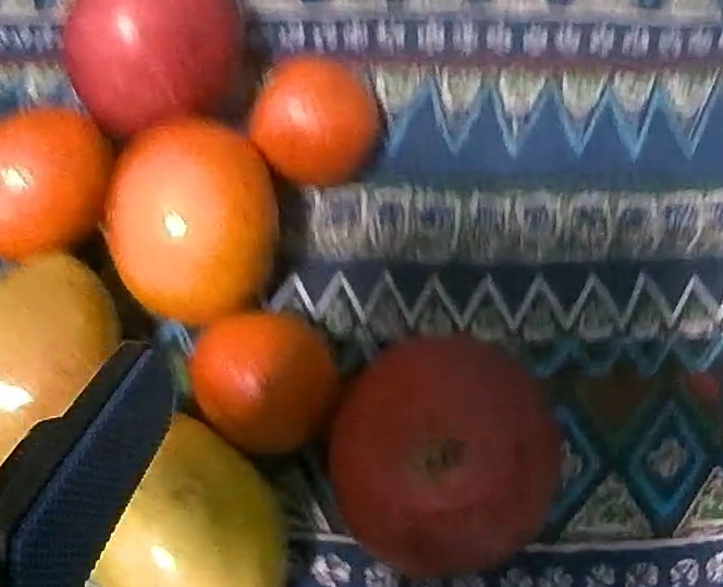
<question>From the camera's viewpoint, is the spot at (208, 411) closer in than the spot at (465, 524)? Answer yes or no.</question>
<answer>No</answer>
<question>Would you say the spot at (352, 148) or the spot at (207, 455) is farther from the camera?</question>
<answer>The spot at (352, 148) is deeper.</answer>
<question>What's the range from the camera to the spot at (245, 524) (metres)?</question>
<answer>About 0.181m from the camera.</answer>
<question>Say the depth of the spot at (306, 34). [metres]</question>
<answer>About 0.267m.</answer>
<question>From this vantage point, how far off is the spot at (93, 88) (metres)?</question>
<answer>It's roughly 0.215m from the lens.</answer>
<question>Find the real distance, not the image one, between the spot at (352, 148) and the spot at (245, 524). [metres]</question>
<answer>About 0.126m.</answer>
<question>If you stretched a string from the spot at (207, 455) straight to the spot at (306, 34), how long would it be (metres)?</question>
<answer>0.175m or so.</answer>
